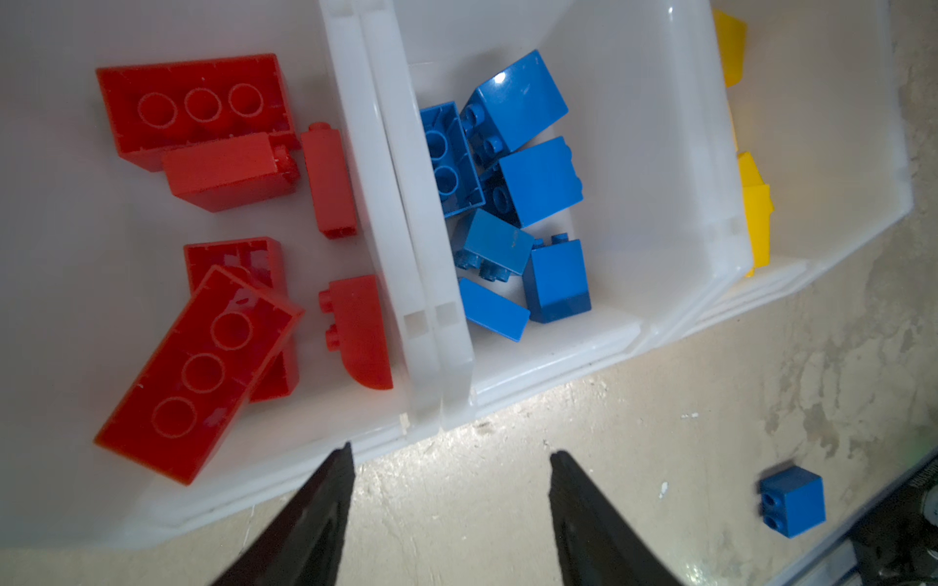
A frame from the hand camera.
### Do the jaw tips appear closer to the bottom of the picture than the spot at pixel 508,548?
no

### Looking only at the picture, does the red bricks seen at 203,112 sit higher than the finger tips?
yes

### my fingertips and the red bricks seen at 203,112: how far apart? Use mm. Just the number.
162

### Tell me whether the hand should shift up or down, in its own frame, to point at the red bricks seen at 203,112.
up

